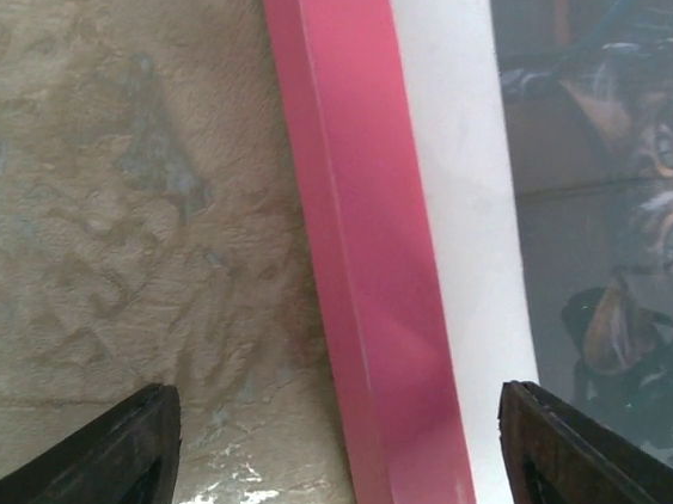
<question>Please compute the straight-line distance between point (391, 489) and point (35, 346). [cm]</question>
<answer>roughly 7.7cm</answer>
<question>What distance separates point (556, 438) from the camera? [cm]</question>
<answer>roughly 7.0cm</answer>
<question>How far does the camera sit from point (548, 502)? [cm]</question>
<answer>roughly 7.9cm</answer>
<question>Can you measure point (363, 375) to point (65, 48)? [cm]</question>
<answer>roughly 8.8cm</answer>
<question>i need the depth for point (330, 69)
[cm]</question>
<answer>roughly 9.0cm</answer>
